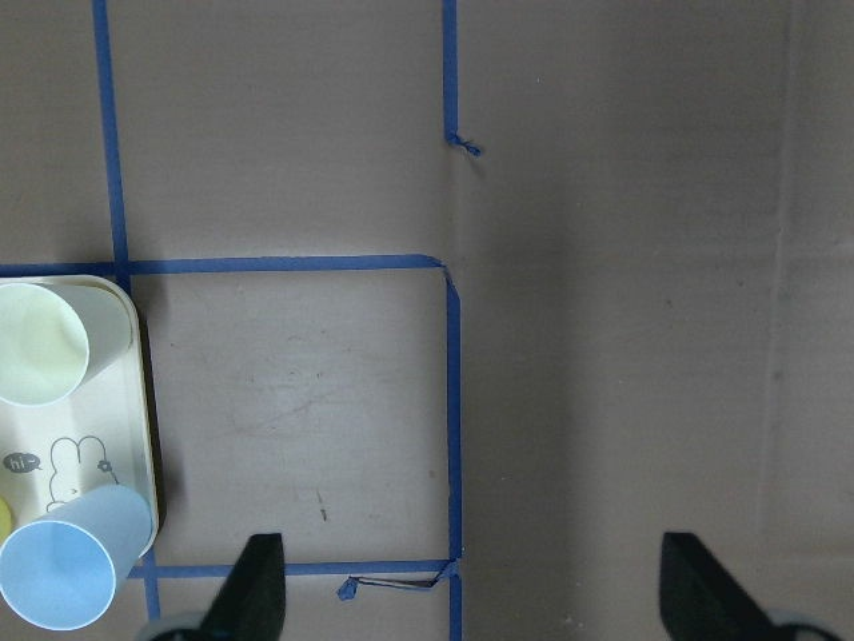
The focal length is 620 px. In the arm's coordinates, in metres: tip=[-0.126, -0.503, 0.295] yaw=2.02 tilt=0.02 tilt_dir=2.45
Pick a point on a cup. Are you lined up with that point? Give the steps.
Cup: at (70, 560)
Spot straight below the gripper: (443, 357)
Offset right in the picture ≈ -0.276 m
Offset up in the picture ≈ -0.141 m
Picture right, in the arm's axes = (cos(yaw), sin(yaw)) = (cos(2.02), sin(2.02)) = (-0.434, 0.901)
Picture up, in the arm's axes = (-sin(yaw), cos(yaw)) = (-0.901, -0.434)
Move = offset right × picture right + offset up × picture up = -0.276 × (-0.434, 0.901) + (-0.141) × (-0.901, -0.434) = (0.247, -0.187) m
Target = tip + move = (-0.126, -0.503) + (0.247, -0.187) = (0.121, -0.690) m
Length of the move = √(0.247² + (-0.187)²) = 0.310 m
Lined up (within 0.02 m)? 0.310 ≥ 0.02, so no
